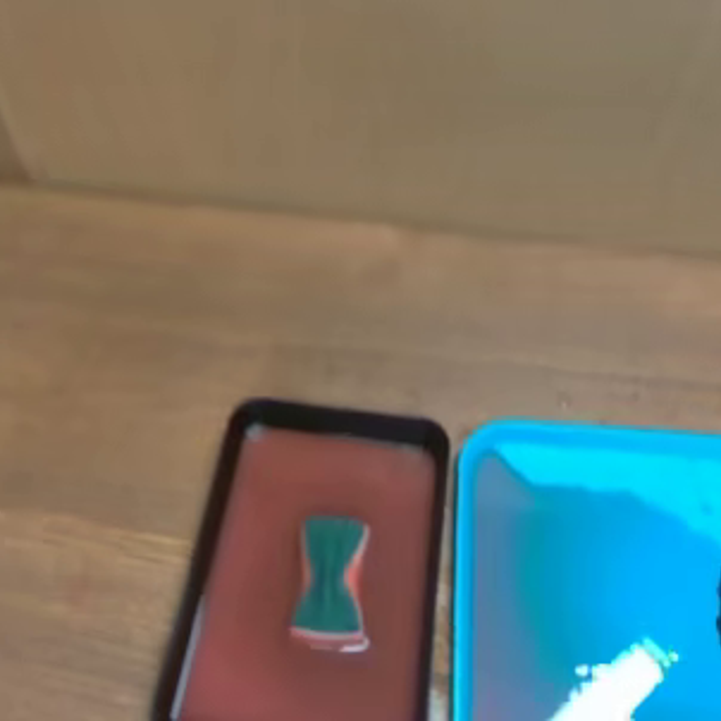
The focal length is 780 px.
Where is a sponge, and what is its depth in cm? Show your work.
Pixel: (333, 583)
Endpoints: (329, 516), (329, 648)
Apparent size = 648 - 516 = 132 px
True size: about 9.6 cm
Depth = focal length * true size / apparent size = 780 * 9.6 / 132 = 56.7 cm
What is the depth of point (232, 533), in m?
0.63
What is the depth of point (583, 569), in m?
0.61
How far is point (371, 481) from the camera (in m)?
0.66
